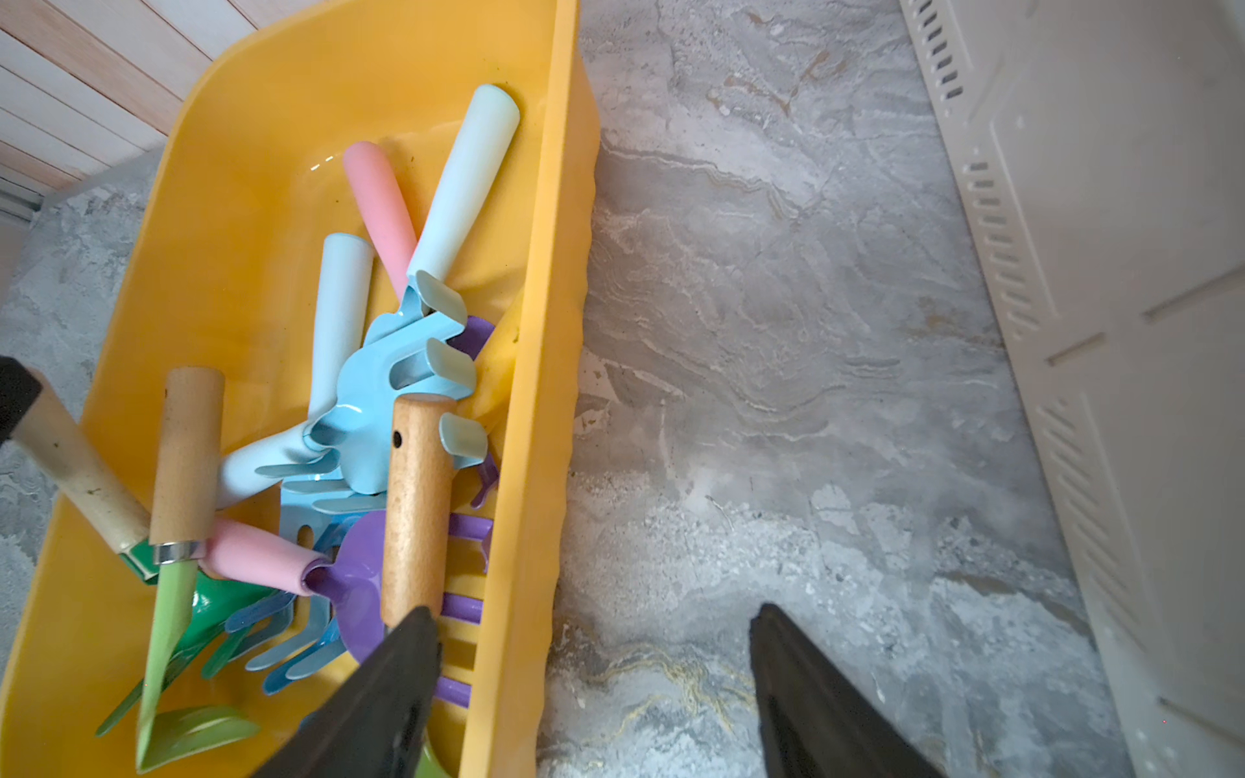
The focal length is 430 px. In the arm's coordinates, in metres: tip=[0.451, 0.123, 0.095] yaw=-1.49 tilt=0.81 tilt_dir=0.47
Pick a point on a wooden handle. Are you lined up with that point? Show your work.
Wooden handle: pixel (421, 463)
Where the gripper would land if lowered vertically: (677, 582)
Gap right in the image ~ -0.078 m
Gap up in the image ~ 0.039 m
Image right, in the arm's axes = (cos(yaw), sin(yaw)) = (cos(-1.49), sin(-1.49)) = (0.081, -0.997)
Image up, in the arm's axes = (-sin(yaw), cos(yaw)) = (0.997, 0.081)
Move = gap right * image right + gap up * image up = -0.078 * (0.081, -0.997) + 0.039 * (0.997, 0.081) = (0.033, 0.081) m
New position = tip + move = (0.451, 0.123) + (0.033, 0.081) = (0.484, 0.204) m
Length of the move = sqrt(0.033**2 + 0.081**2) = 0.087 m
Lined up (within 0.02 m)? 0.087 >= 0.02, so no
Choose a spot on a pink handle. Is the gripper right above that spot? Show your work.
Pink handle: pixel (253, 555)
Where the gripper would land if lowered vertically: (677, 582)
Gap right in the image ~ -0.170 m
Gap up in the image ~ 0.006 m
Image right, in the arm's axes = (cos(yaw), sin(yaw)) = (cos(-1.49), sin(-1.49)) = (0.081, -0.997)
Image up, in the arm's axes = (-sin(yaw), cos(yaw)) = (0.997, 0.081)
Move = gap right * image right + gap up * image up = -0.170 * (0.081, -0.997) + 0.006 * (0.997, 0.081) = (-0.008, 0.170) m
New position = tip + move = (0.451, 0.123) + (-0.008, 0.170) = (0.443, 0.293) m
Length of the move = sqrt((-0.008)**2 + 0.170**2) = 0.170 m
Lined up (within 0.02 m)? 0.170 >= 0.02, so no
